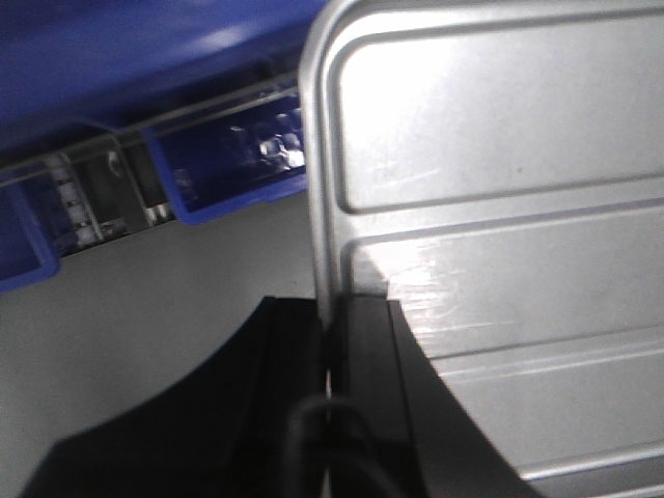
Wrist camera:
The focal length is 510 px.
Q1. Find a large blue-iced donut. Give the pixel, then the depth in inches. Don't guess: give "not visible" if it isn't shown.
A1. not visible

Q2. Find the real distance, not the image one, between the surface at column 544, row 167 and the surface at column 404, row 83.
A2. Just about 1.5 inches.

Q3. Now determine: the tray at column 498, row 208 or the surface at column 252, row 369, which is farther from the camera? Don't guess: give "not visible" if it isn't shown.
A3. the tray at column 498, row 208

